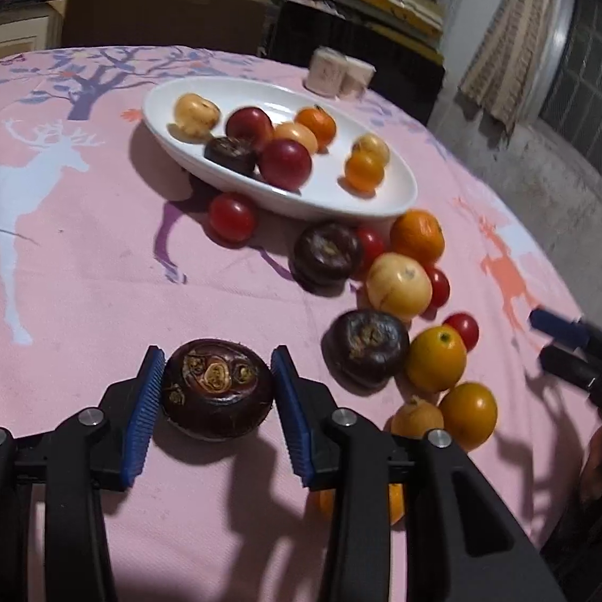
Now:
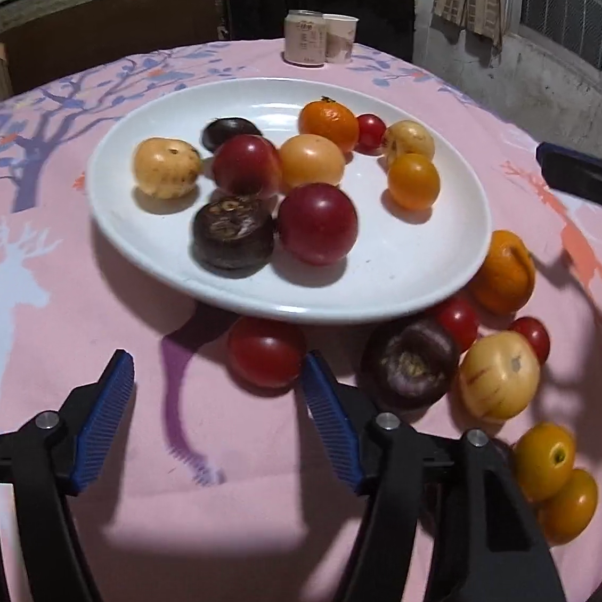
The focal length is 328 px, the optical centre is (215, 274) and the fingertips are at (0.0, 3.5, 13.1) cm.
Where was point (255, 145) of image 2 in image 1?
[258, 113]
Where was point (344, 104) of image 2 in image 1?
[331, 115]
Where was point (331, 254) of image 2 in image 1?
[290, 182]
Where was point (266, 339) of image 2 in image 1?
[235, 205]
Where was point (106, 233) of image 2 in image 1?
[151, 129]
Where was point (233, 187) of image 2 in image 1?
[236, 134]
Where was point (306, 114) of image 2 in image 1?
[300, 113]
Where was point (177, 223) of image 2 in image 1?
[193, 147]
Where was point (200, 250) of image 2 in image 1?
[208, 154]
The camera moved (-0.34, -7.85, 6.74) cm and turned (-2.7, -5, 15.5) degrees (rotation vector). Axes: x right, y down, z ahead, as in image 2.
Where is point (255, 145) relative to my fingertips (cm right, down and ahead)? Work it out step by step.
In image 1: (258, 113)
Lens distortion: too large to triangulate
Depth by eye ≈ 16.2 cm
Right of the camera ≈ 2.1 cm
Down from the camera ≈ -6.8 cm
Offset = (right, down, depth) − fingertips = (2.1, -6.8, 16.2) − (0.0, 3.5, 13.1) = (2.1, -10.3, 3.1) cm
Is that point where the fingertips would close? no
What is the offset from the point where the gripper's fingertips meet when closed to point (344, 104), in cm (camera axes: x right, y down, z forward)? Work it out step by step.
In image 1: (331, 115)
Lens distortion: too large to triangulate
Depth by eye ≈ 25.1 cm
Right of the camera ≈ 11.6 cm
Down from the camera ≈ -15.4 cm
Offset = (right, down, depth) − fingertips = (11.6, -15.4, 25.1) − (0.0, 3.5, 13.1) = (11.6, -18.9, 12.0) cm
Is that point where the fingertips would close? no
